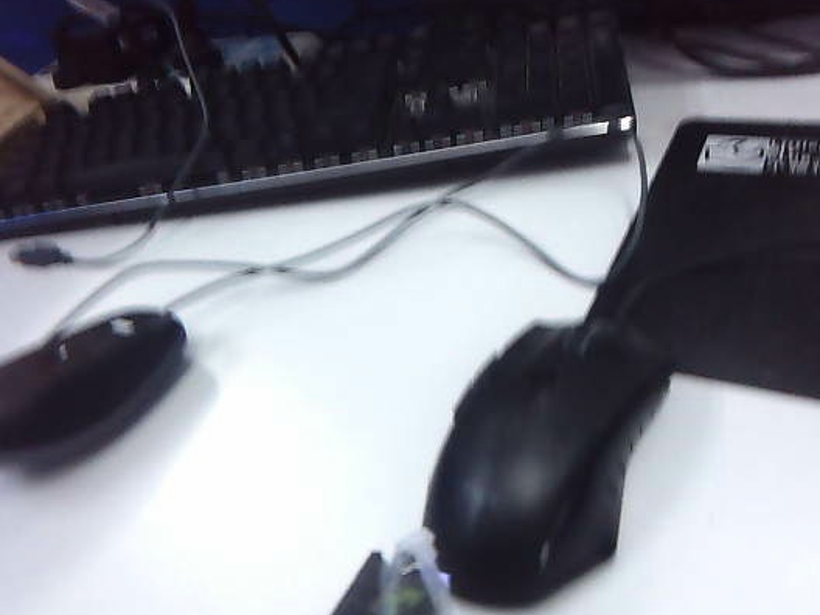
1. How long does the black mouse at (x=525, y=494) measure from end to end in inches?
4.1 inches
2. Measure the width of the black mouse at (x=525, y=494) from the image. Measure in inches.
2.3 inches
